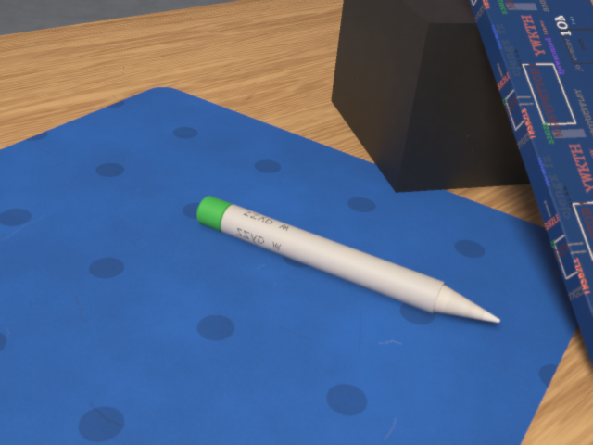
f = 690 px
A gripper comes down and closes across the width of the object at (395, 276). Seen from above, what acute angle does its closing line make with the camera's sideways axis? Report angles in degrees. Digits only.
66
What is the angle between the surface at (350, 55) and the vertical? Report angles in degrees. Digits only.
0
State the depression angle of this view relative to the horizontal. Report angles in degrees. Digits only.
34
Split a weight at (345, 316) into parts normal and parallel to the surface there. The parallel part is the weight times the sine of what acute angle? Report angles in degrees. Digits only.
0
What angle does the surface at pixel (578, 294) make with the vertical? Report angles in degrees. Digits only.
0
